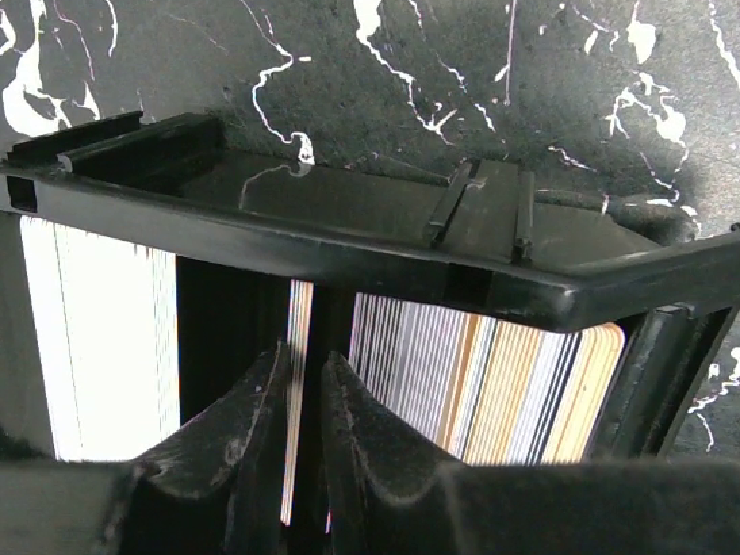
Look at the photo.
Need depth of the surface at (x=186, y=443) from the camera.
Options: 49 millimeters | 83 millimeters | 140 millimeters
83 millimeters
Say the depth of the surface at (x=12, y=424).
Options: 78 millimeters | 153 millimeters | 109 millimeters | 216 millimeters
153 millimeters
In this picture, how far from the camera is the surface at (x=390, y=107)?
Options: 165 millimeters | 309 millimeters
165 millimeters
